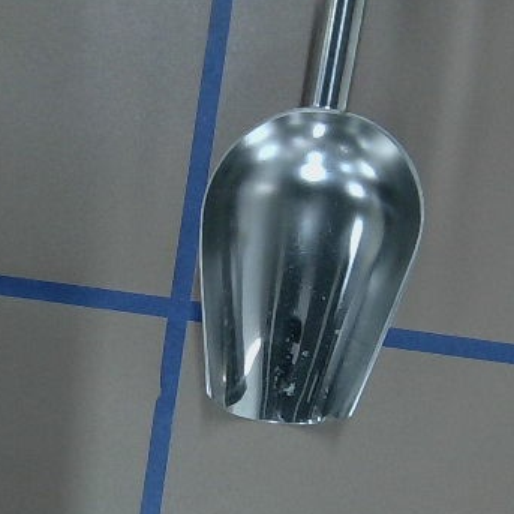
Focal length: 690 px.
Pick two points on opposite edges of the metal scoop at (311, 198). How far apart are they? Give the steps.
Actual span ≈ 17.9 cm
Opposite edges: (311, 54), (311, 423)
Span in pixels = 423 − 54 = 369 px
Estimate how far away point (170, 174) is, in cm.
34.1
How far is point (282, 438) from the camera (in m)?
0.346
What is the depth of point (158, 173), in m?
0.341
